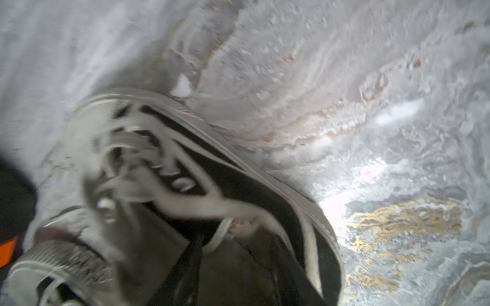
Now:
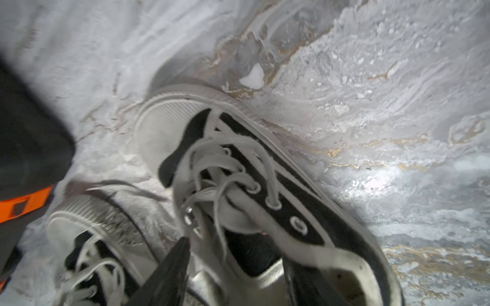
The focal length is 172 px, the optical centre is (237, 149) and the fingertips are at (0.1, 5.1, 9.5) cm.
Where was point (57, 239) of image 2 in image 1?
[20, 294]
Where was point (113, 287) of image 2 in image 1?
out of view
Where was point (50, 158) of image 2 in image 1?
[7, 210]
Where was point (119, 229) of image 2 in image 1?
[84, 268]
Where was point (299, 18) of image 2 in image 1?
[206, 28]
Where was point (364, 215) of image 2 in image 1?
[313, 191]
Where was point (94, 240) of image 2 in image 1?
[56, 285]
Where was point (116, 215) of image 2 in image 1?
[83, 253]
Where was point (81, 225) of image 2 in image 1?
[41, 271]
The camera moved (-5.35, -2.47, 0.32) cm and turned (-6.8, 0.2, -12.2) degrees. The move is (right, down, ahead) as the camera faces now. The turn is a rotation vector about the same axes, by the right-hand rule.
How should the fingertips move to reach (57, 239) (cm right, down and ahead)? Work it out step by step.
Same point in image 1: (20, 294)
Lens distortion: small
With the camera's turn undone = (20, 294) rotated by (6.8, -0.2, 12.2) degrees = (12, 219)
Parallax in x = 12 - 57 = -45 px
Pixels from centre = 12 - 237 = -225 px
Depth = (focal length * move right - pixels from centre * move ahead) / parallax = (172 * (-5.35) - (-225) * 0.32) / (-45) = (-920.2 - (-72)) / (-45) = -848.2 / (-45) = 18.8 cm
Right of the camera ≈ -19.8 cm
Down from the camera ≈ 9.2 cm
Offset = (right, down, depth) - fingertips = (-19.8, 9.2, 18.8) - (0.1, 5.1, 9.5) = (-19.9, 4.1, 9.3) cm
If I closed now, would that point be between the fingertips? no
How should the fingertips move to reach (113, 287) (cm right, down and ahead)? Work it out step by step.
Same point in image 1: out of view, so can't triangulate
Depth ≈ 16.0 cm
Right of the camera ≈ -11.5 cm
Down from the camera ≈ 12.0 cm
Offset = (right, down, depth) - fingertips = (-11.5, 12.0, 16.0) - (0.1, 5.1, 9.5) = (-11.6, 6.9, 6.5) cm
If I closed now, would that point be between the fingertips? no
